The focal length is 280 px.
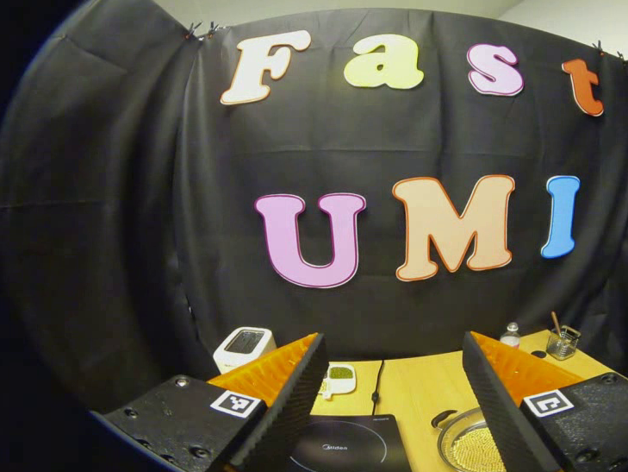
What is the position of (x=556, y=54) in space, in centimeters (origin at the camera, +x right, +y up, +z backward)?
(86.8, 81.1, -51.3)

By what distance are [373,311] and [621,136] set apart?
1.269 metres

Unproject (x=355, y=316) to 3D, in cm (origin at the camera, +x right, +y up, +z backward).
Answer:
(11.3, -27.7, -80.2)

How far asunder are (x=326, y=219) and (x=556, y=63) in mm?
1104

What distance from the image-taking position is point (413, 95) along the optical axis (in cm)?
69.5

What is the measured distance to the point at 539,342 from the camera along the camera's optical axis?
0.653 metres

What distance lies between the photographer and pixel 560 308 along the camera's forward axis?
0.691 m

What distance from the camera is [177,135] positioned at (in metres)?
0.856

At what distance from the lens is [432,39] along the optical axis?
648mm

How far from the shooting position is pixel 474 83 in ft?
2.092

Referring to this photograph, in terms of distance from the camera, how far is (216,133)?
818 millimetres

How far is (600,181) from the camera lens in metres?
0.576

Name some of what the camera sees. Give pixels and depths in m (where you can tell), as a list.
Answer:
- cooktop [348, 457]
- table [417, 396]: 0.581 m

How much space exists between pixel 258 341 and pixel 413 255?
522 mm

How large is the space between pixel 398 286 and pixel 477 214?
343 millimetres
